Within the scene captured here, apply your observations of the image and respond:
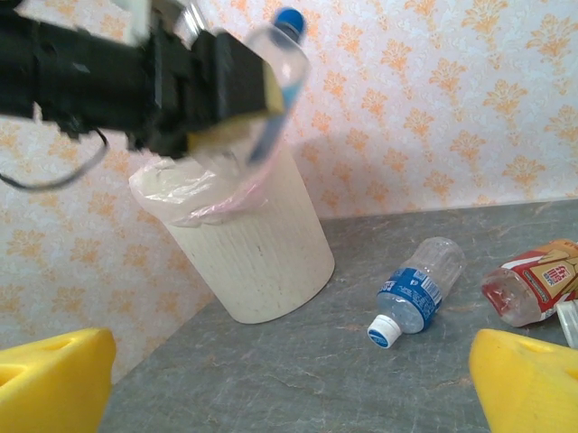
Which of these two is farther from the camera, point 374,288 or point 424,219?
point 424,219

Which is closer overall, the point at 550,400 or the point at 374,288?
the point at 550,400

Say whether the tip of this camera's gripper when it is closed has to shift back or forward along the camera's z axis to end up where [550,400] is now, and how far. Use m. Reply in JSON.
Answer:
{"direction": "back", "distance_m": 0.027}

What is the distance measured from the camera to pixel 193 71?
0.21 meters

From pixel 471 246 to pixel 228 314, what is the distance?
17.06 inches

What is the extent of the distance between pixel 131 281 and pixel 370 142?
569 millimetres

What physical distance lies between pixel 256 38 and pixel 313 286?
398mm

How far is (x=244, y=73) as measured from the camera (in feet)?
0.73

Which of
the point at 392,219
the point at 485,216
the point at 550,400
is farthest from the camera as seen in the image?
the point at 392,219

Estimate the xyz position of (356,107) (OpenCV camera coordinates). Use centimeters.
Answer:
(12.8, -21.3, 70.8)

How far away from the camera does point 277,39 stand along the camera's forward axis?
0.29 metres

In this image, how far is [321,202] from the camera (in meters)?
0.92

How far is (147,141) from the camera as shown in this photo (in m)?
0.24

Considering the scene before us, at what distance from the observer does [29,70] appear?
0.595ft

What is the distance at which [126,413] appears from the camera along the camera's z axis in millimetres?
524

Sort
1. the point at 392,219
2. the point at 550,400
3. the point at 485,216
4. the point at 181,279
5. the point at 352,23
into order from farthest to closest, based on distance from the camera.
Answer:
1. the point at 181,279
2. the point at 392,219
3. the point at 352,23
4. the point at 485,216
5. the point at 550,400

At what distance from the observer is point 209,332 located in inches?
24.71

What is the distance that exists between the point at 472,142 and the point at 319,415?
490mm

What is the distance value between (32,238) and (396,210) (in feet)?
2.31

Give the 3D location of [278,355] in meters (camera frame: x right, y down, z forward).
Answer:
(-0.019, 0.196, 0.485)

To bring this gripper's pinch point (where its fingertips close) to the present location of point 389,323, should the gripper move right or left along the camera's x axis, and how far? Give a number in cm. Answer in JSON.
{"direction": "right", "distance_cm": 10.5}

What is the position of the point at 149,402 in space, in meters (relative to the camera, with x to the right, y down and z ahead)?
(-0.214, 0.283, 0.523)

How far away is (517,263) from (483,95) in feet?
1.08

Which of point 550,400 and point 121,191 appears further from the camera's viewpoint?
point 121,191

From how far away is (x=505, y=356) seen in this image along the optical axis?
0.08 metres

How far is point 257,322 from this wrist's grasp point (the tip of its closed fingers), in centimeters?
51.1

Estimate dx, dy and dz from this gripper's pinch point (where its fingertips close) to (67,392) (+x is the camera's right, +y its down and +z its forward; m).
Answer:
(-0.049, 0.004, -0.018)
